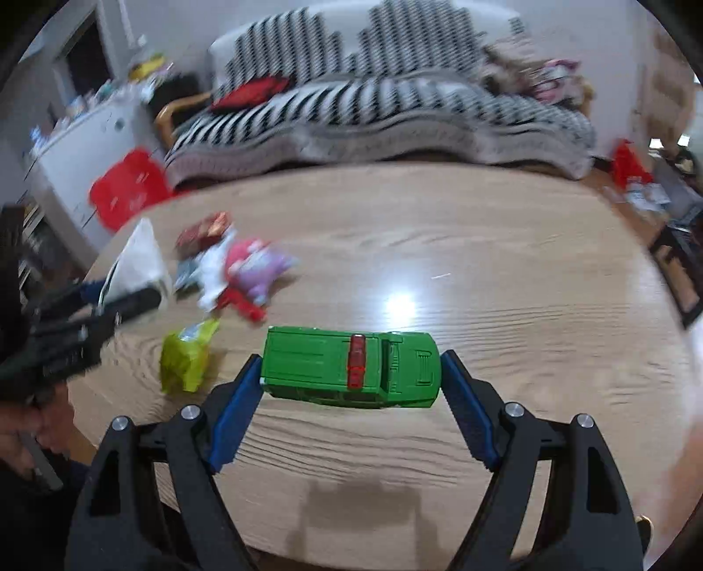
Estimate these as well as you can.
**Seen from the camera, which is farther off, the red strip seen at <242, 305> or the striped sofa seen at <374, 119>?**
The striped sofa, I'd say.

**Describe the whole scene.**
A gripper with black and blue fingers holds a green toy vehicle above a light wood-grain table. Crumpled wrappers, a pink and purple item and something white sit on the left of the table, near another black gripper. Behind the table is a sofa with a black and white patterned cover and a few cushions.

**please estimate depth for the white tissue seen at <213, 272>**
Looks like 28.4 centimetres.

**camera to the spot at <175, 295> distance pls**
Looks like 32.1 centimetres.

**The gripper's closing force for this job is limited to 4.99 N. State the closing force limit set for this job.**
4.99 N

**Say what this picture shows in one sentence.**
A gripper holds a green toy vehicle over a wood-grain table with some crumpled wrappers on it, in a room with a sofa.

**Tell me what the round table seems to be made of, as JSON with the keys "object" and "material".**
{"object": "round table", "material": "wood or wood-look laminate"}

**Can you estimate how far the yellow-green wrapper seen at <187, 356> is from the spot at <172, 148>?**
approx 103.6 centimetres

